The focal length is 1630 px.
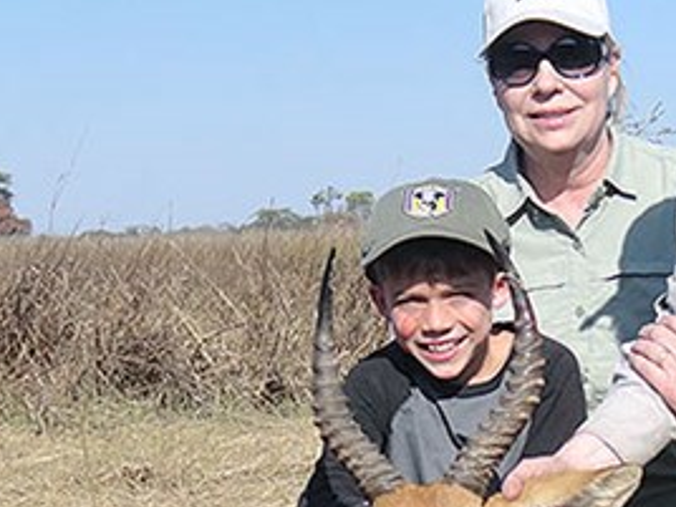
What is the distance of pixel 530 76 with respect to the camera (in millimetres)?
6418

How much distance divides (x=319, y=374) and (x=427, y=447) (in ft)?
2.86

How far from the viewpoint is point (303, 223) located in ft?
69.1

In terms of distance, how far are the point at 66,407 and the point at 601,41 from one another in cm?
986

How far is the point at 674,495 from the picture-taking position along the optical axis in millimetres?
6258

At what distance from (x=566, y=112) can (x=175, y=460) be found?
24.6 feet

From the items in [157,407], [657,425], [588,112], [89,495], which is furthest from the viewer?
[157,407]

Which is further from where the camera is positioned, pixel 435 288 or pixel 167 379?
pixel 167 379

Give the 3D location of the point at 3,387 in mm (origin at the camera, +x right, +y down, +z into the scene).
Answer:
(-3091, 1247, 15380)

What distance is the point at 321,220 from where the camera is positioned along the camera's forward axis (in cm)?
2124

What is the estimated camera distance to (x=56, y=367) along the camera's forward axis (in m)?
15.7

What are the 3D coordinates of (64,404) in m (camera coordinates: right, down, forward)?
(-2.53, 1.41, 15.35)

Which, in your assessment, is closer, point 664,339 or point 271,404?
point 664,339

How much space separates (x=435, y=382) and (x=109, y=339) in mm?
10457

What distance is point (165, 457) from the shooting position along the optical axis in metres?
13.4

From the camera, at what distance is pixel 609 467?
4957 millimetres

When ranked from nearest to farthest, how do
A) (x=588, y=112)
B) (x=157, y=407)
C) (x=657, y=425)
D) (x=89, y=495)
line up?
1. (x=657, y=425)
2. (x=588, y=112)
3. (x=89, y=495)
4. (x=157, y=407)

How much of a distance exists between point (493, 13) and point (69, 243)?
10.6 metres

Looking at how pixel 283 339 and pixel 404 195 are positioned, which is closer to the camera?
pixel 404 195

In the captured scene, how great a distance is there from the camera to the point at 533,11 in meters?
6.28

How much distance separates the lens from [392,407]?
5.95 m

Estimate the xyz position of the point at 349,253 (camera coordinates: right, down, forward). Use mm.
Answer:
(125, 2, 17491)

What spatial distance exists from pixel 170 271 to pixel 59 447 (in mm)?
4051
